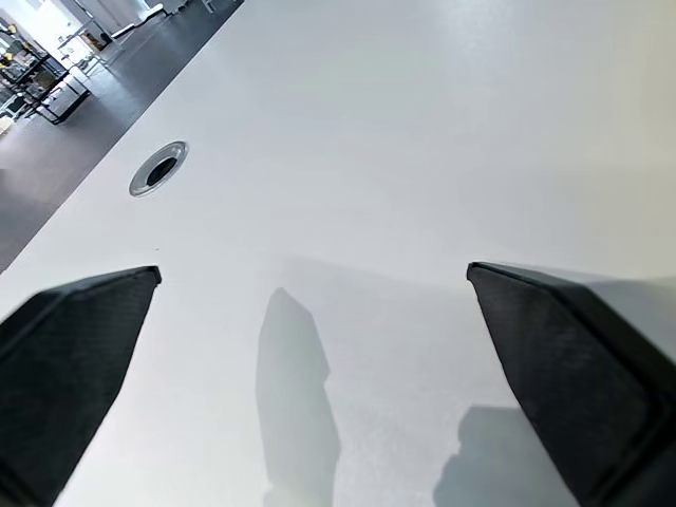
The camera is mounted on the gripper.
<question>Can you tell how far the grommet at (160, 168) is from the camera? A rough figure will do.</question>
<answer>12 inches.</answer>
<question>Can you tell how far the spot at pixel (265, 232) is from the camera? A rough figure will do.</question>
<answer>7 inches.</answer>
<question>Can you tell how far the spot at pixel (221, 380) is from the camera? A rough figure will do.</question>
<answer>6 inches.</answer>
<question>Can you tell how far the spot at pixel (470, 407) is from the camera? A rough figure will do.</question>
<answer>4 inches.</answer>
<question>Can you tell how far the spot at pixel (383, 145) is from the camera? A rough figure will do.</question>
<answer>7 inches.</answer>
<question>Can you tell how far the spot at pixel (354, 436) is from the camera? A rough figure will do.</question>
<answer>4 inches.</answer>
